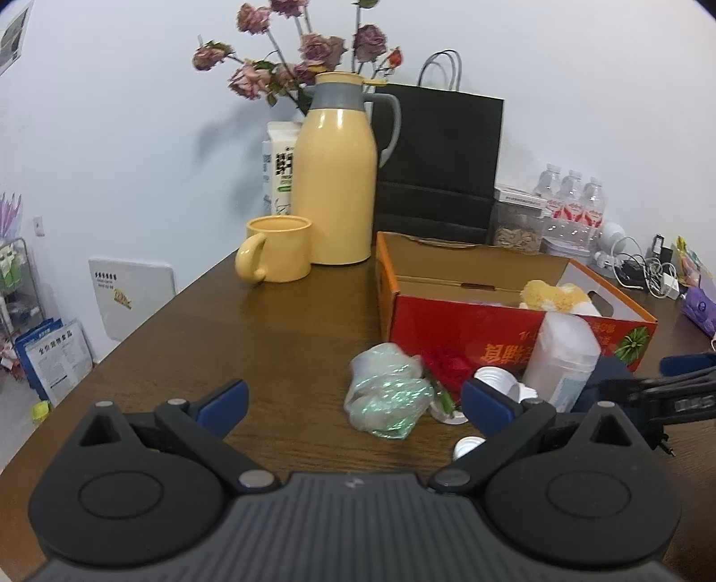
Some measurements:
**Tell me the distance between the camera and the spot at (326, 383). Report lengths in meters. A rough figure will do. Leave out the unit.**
0.28

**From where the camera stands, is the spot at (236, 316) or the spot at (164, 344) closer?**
spot at (164, 344)

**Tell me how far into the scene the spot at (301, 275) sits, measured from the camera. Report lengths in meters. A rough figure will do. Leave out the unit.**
0.48

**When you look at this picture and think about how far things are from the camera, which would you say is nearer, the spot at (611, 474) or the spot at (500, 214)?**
spot at (611, 474)

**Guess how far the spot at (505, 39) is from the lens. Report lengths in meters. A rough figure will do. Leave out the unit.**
0.53

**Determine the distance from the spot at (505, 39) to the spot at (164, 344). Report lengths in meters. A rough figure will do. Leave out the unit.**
0.87

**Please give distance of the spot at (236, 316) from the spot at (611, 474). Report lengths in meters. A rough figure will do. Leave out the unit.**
0.38

